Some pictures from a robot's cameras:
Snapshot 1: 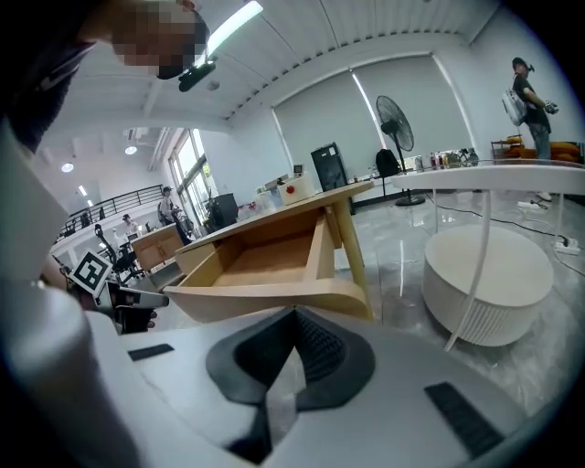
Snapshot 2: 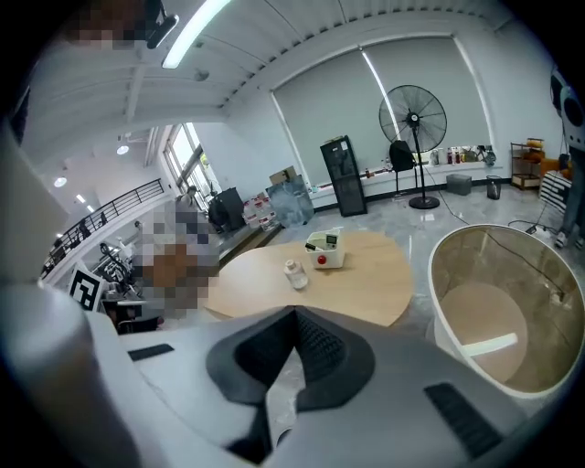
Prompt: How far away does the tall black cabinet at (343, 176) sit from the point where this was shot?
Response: Somewhere near 173 centimeters.

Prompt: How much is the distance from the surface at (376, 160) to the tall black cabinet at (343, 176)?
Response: Estimated: 92 centimeters.

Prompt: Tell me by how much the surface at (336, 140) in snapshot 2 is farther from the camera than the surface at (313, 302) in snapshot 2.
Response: My estimate is 111 centimeters.

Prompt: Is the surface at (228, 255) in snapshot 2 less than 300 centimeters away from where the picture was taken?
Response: Yes

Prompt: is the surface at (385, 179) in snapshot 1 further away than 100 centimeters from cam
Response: Yes

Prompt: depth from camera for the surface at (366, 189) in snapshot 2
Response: Around 215 centimeters.

